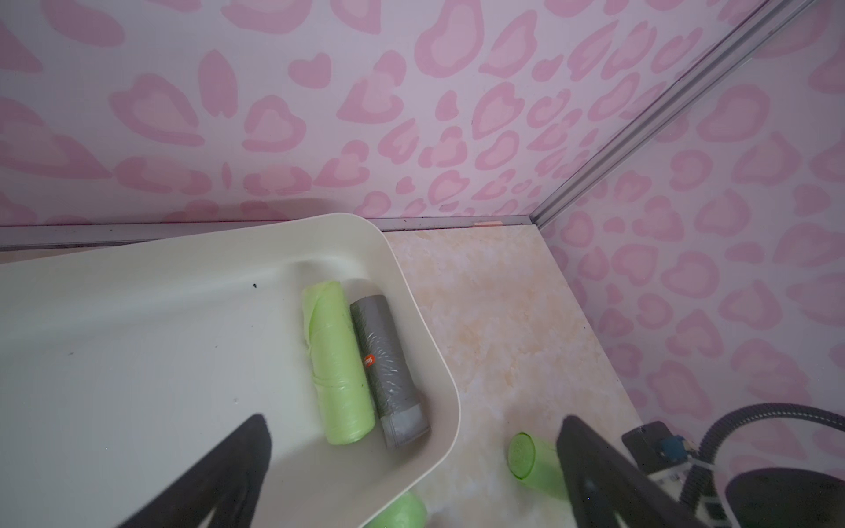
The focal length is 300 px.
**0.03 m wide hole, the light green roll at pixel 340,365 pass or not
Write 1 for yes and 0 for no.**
0

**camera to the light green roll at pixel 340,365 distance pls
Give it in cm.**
28 cm

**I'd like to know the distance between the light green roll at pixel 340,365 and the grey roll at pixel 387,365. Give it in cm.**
5 cm

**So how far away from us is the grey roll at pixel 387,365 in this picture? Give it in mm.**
310 mm

